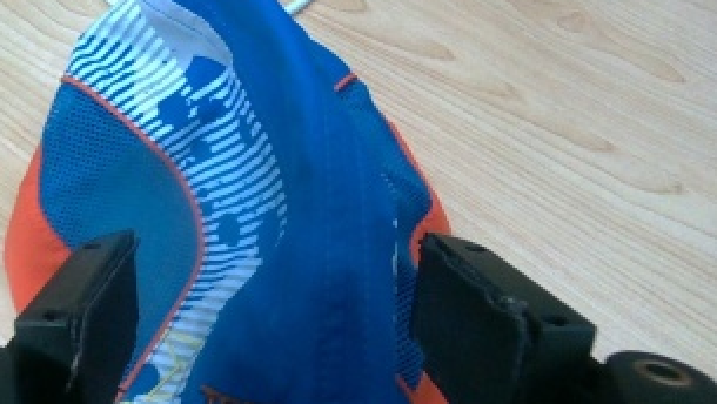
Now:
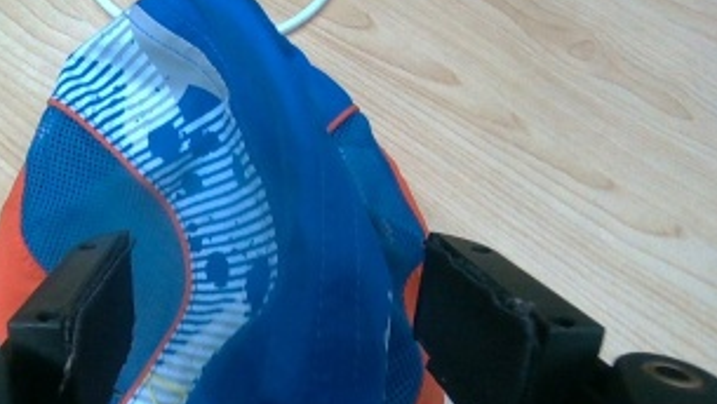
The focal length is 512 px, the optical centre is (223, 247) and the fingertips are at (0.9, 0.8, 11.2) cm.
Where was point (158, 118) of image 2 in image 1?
[167, 88]
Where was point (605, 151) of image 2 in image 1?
[601, 116]
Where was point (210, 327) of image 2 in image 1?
[224, 282]
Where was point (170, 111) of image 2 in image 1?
[178, 81]
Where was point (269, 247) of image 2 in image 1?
[278, 199]
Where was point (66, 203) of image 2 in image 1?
[82, 173]
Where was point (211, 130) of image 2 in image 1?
[218, 97]
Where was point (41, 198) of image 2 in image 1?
[57, 170]
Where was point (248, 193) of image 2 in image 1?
[255, 152]
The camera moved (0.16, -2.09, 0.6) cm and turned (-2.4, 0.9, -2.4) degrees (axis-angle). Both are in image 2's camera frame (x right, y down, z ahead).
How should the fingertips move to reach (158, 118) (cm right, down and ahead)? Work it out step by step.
Match in image 1: (167, 88)
Lens distortion: small
Without the rotation = (167, 88) rotated by (2.4, -0.9, 2.4) degrees = (165, 61)
Disparity in y = 61 - 118 = -57 px
Pixels from centre = 61 - 247 = -186 px
Depth = (focal length * move down - pixels from centre * move ahead) / disparity = (512 * (-2.09) - (-186) * 0.6) / (-57) = (-1070.08 - (-111.6)) / (-57) = -958.48 / (-57) = 16.8 cm
Right of the camera = (x - centre x) * depth / focal length = (158 - 223) * 16.8 / 512 = -2.1 cm
Down from the camera = (y - centre y) * depth / focal length = (118 - 247) * 16.8 / 512 = -4.2 cm
From the fingertips = (right, down, depth) - fingertips = (-2.1, -4.2, 16.8) - (0.9, 0.8, 11.2) = (-3.0, -5.0, 5.6) cm
Between the fingers? no
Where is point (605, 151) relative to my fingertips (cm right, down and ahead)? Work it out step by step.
Match in image 1: (601, 116)
Lens distortion: small
Without the rotation = (601, 116) rotated by (2.4, -0.9, 2.4) degrees = (598, 110)
Disparity in y = 110 - 151 = -41 px
Pixels from centre = 110 - 247 = -137 px
Depth = (focal length * move down - pixels from centre * move ahead) / disparity = (512 * (-2.09) - (-137) * 0.6) / (-41) = (-1070.08 - (-82.2)) / (-41) = -987.88 / (-41) = 24.1 cm
Right of the camera ≈ 18.2 cm
Down from the camera ≈ -4.6 cm
From the fingertips = (right, down, depth) - fingertips = (18.2, -4.6, 24.1) - (0.9, 0.8, 11.2) = (17.3, -5.4, 12.9) cm
Between the fingers? no
